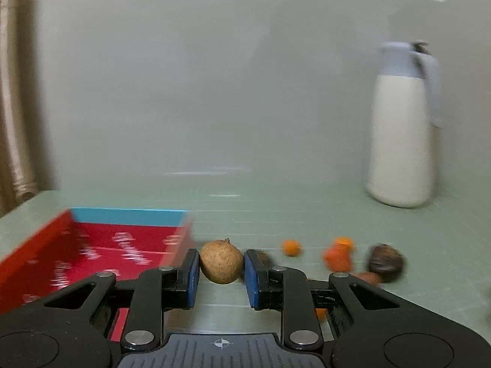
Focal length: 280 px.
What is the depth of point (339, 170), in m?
0.52
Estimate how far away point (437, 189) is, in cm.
43.8
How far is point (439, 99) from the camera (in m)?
0.28
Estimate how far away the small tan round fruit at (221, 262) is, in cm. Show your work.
Actual size ≈ 2.2 cm
Edge pixels: (220, 240), (222, 283)
Size in pixels = √((222 − 220)² + (283 − 240)²) = 43 px
Depth = focal length × actual size ÷ size in pixels = 280 × 2.2 ÷ 43 = 14.3 cm
